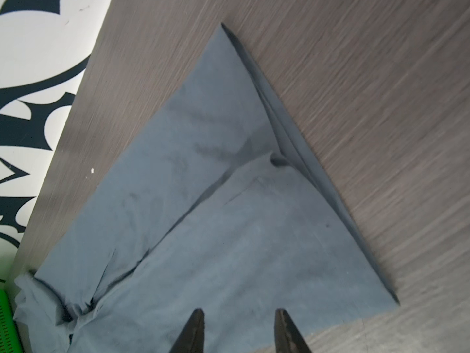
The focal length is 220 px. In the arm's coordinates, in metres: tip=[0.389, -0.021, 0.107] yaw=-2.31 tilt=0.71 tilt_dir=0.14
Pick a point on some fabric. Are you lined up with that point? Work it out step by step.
Fabric: at (214, 223)
Going straight down, the gripper lands at: (303, 259)
Offset right in the image: about -0.084 m
Offset up in the image: about 0.019 m
Image right, in the arm's axes = (cos(yaw), sin(yaw)) = (cos(-2.31), sin(-2.31)) = (-0.674, -0.739)
Image up, in the arm's axes = (-sin(yaw), cos(yaw)) = (0.739, -0.674)
Move = offset right * image right + offset up * image up = -0.084 * (-0.674, -0.739) + 0.019 * (0.739, -0.674) = (0.071, 0.049) m
Goal = tip + move = (0.389, -0.021) + (0.071, 0.049) = (0.460, 0.028) m
Distance to move = sqrt(0.071^2 + 0.049^2) = 0.086 m
Lined up (within 0.02 m)? 0.086 >= 0.02, so no
